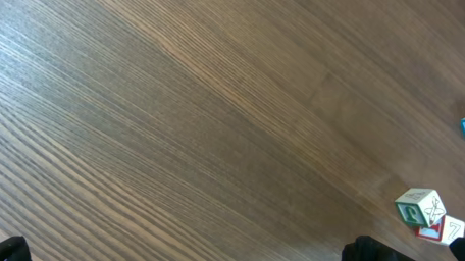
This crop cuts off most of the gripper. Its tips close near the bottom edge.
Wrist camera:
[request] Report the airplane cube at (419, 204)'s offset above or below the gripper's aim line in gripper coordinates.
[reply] down: 14.2 cm
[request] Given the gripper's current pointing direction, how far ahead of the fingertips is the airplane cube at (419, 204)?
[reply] 20.8 cm
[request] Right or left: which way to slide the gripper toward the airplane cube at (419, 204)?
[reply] right
